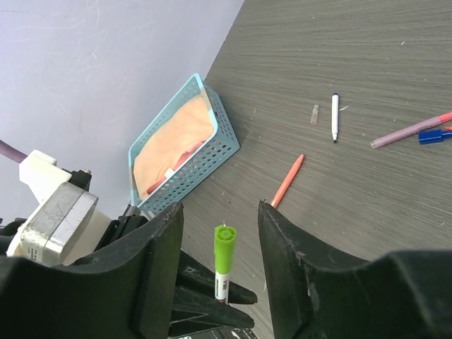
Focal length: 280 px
If the blue cap at (429, 137) got shoved away from the green cap at (224, 234), would it move to the right from the camera's view? yes
Keeping the pink pen at (431, 123) visible while masking the orange pen at (297, 164), from which side of the image should a card slide in: right or left? left
If only the right half of the picture were blacked out, would the orange pen at (297, 164) be mostly blacked out too? yes
In a photo editor, should I drag the green cap at (224, 234) right or left to bring it horizontally closer to the small white pen at (335, 99)? right
